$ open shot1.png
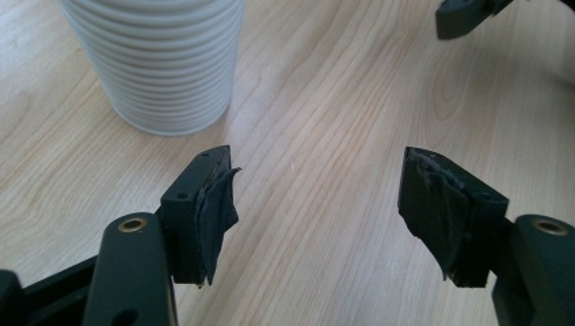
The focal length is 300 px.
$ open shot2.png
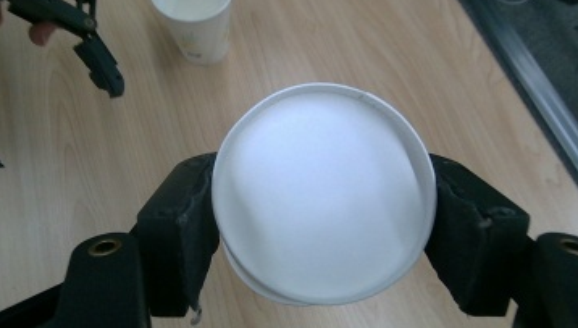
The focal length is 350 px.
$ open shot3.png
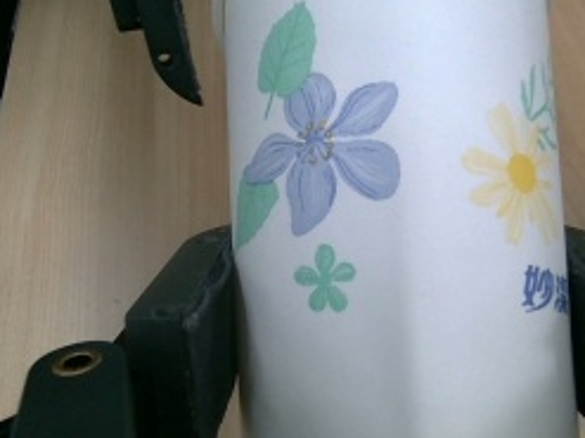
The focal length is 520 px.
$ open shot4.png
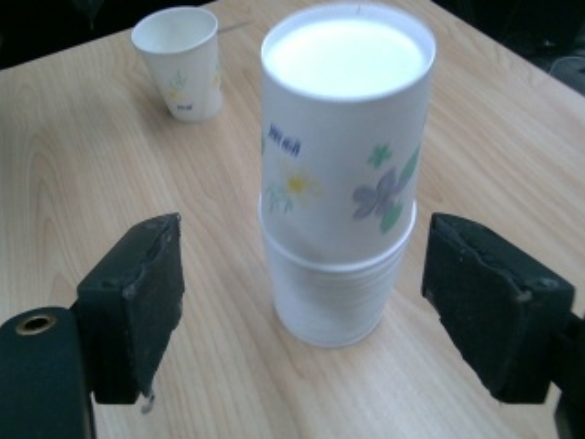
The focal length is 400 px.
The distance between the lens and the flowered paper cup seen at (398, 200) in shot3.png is 0.072 metres.
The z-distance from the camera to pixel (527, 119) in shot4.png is 0.357 metres.
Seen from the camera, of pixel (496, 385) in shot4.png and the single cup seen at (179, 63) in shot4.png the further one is the single cup seen at (179, 63) in shot4.png.
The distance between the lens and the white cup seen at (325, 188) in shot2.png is 0.087 metres.
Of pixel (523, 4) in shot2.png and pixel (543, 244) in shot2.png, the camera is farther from pixel (523, 4) in shot2.png.
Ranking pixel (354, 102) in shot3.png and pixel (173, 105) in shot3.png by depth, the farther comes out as pixel (173, 105) in shot3.png.
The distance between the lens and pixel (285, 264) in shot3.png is 0.079 metres.
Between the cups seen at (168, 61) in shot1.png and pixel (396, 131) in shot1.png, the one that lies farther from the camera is pixel (396, 131) in shot1.png.
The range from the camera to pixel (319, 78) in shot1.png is 0.212 metres.
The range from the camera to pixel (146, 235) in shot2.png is 0.068 metres.
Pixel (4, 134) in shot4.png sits 0.382 metres from the camera.
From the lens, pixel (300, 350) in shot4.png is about 0.249 metres away.
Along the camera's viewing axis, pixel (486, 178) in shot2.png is 0.356 metres out.
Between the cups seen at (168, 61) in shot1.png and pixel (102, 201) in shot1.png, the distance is 0.081 metres.
